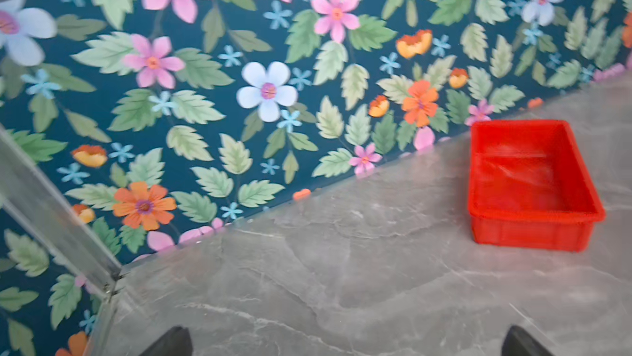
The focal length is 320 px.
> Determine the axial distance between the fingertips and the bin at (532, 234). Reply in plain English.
Approximately 23.0 cm.
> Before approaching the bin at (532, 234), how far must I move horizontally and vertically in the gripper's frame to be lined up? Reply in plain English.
It's 20.8 cm right and 15.0 cm down in the gripper's frame.
